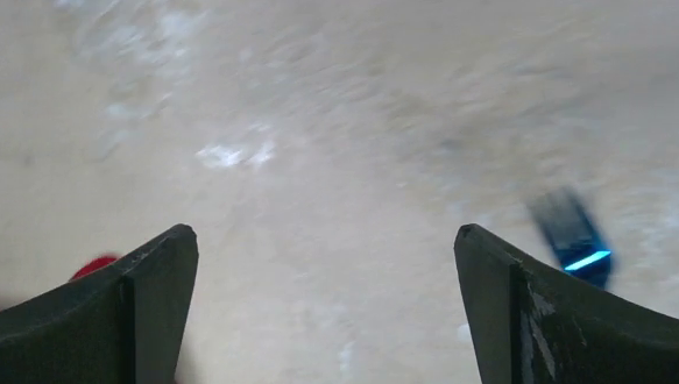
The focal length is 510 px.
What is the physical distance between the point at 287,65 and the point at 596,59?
0.478ft

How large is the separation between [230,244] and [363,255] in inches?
3.10

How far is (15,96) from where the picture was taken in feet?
1.022

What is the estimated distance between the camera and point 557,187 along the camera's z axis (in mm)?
237

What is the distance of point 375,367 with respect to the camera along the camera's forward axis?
0.282 metres

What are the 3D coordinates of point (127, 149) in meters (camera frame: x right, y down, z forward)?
(-0.126, -0.025, 0.297)

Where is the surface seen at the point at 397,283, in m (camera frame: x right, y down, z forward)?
(0.031, 0.048, 0.268)

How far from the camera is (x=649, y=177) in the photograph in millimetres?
226

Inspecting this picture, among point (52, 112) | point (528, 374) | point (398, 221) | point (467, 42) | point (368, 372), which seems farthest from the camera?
point (52, 112)

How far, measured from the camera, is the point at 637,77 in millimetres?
219

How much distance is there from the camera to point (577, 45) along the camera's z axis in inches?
8.76

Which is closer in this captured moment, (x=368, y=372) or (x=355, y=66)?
(x=355, y=66)

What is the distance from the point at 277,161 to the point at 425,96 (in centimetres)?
8.5

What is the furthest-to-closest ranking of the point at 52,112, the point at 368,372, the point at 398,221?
the point at 52,112 > the point at 368,372 > the point at 398,221

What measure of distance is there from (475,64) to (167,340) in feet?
0.595

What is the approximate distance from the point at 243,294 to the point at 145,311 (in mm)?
190

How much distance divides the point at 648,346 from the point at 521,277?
41 mm

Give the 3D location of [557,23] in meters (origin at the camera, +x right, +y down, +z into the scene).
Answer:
(0.096, -0.075, 0.223)

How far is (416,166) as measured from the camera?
0.253 m

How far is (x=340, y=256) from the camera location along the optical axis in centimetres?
27.4

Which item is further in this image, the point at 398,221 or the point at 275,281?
the point at 275,281

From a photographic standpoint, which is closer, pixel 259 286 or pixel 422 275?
pixel 422 275

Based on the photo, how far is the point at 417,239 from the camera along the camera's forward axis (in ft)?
0.854
